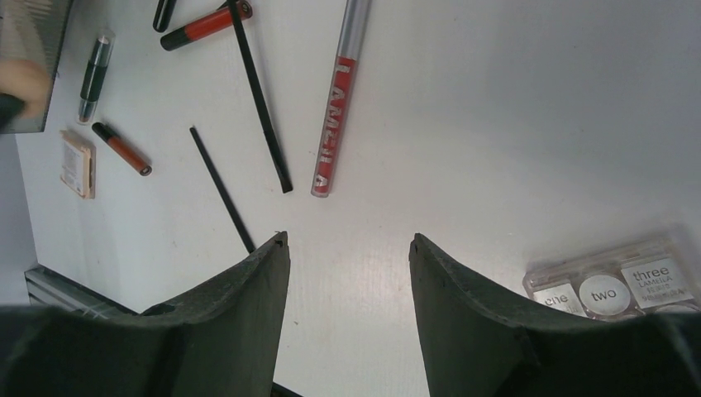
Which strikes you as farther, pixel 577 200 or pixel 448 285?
pixel 577 200

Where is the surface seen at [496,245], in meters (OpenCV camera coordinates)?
(0.080, 0.026, 0.200)

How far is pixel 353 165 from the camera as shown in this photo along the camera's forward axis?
24.2 centimetres

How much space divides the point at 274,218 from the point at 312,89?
10.7 cm

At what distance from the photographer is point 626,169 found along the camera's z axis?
0.16 metres

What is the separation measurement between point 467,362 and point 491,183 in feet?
0.45

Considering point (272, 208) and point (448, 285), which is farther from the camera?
point (272, 208)

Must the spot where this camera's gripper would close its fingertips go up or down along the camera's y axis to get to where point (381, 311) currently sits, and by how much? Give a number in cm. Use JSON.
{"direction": "down", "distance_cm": 6.2}

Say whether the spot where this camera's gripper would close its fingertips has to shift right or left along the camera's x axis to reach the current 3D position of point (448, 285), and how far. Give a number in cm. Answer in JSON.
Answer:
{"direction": "right", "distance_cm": 2.6}

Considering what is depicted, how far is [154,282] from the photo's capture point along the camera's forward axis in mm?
411

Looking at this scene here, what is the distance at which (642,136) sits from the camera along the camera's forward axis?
0.16m

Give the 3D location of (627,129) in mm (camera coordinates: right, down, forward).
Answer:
(125, -32, 161)

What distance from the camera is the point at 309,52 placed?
24.5cm

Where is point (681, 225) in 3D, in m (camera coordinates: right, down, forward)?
(0.145, 0.012, 0.156)

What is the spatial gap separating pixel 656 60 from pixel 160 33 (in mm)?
369

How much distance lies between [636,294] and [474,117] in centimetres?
11.3

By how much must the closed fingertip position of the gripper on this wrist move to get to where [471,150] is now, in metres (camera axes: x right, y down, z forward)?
(0.068, -0.044, 0.050)

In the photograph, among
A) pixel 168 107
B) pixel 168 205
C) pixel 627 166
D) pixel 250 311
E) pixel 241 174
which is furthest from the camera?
pixel 168 205

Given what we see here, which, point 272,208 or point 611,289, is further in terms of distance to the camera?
point 272,208

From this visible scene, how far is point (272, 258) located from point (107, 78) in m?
0.40

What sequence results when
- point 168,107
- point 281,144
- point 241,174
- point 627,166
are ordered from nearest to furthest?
point 627,166 → point 281,144 → point 241,174 → point 168,107

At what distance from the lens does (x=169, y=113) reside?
1.121 feet

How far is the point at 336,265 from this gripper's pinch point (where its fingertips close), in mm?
120

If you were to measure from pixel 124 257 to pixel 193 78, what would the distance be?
10.35 inches

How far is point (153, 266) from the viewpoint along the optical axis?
1.334 ft

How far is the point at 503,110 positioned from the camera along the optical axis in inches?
7.38

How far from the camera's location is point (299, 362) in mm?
303
